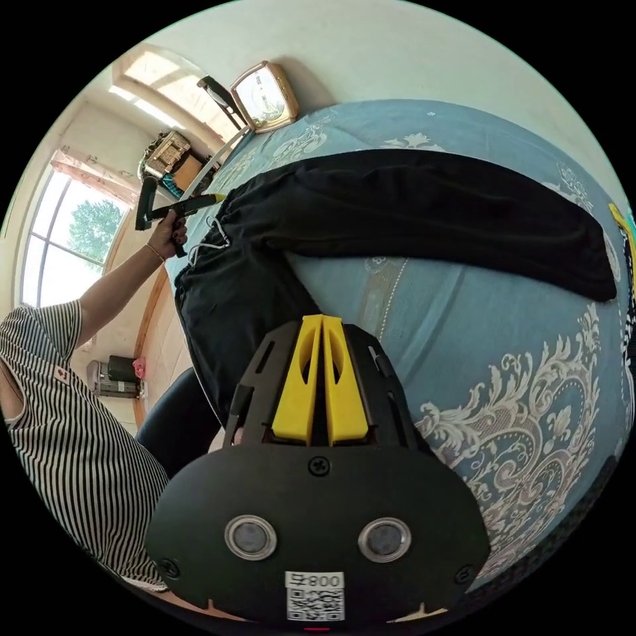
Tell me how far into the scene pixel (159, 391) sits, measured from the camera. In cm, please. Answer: around 154.2 cm
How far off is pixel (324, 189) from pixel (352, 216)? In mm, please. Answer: around 92 mm
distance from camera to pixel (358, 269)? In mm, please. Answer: around 220 mm
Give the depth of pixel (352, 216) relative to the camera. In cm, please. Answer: around 23.0 cm
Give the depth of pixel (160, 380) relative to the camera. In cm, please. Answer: around 157.5 cm
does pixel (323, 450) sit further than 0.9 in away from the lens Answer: yes
